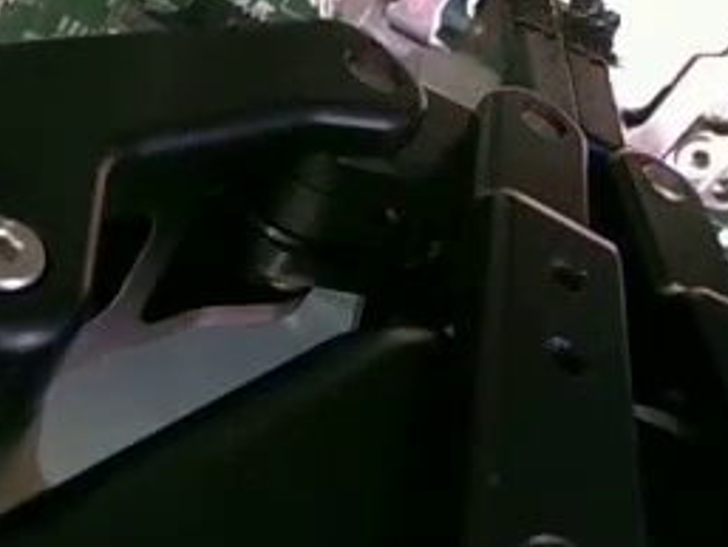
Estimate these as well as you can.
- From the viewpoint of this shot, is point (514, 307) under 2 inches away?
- No
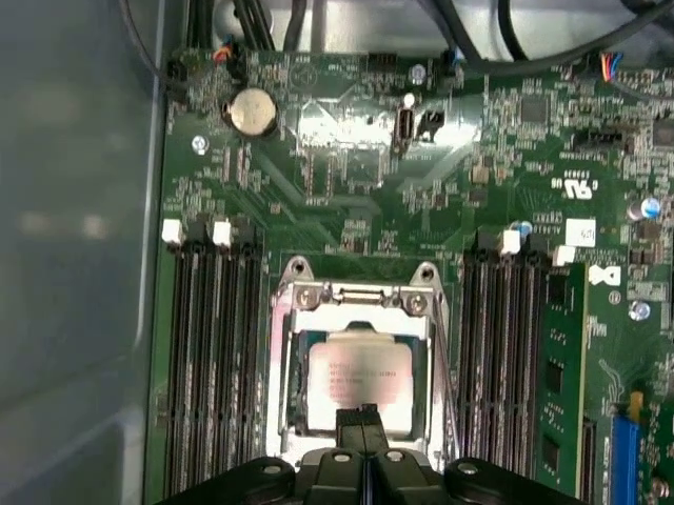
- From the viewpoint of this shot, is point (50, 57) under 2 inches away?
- No
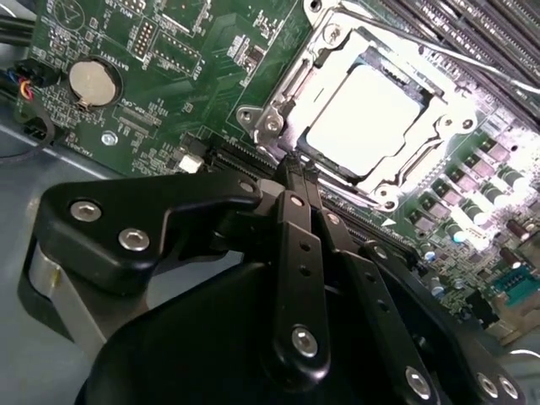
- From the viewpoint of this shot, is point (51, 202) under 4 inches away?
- Yes
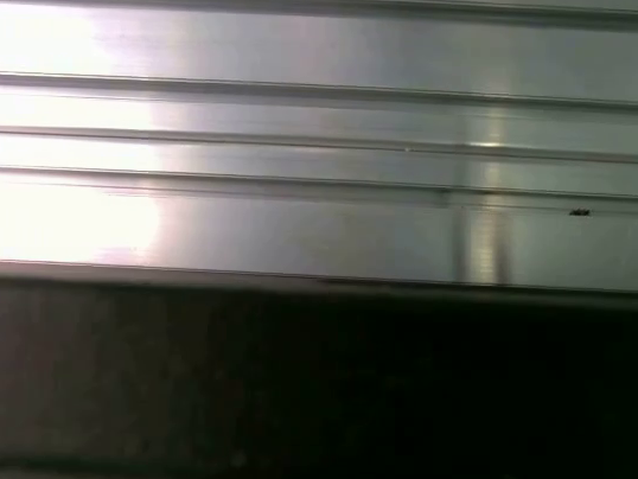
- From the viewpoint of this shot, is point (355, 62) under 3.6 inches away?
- No
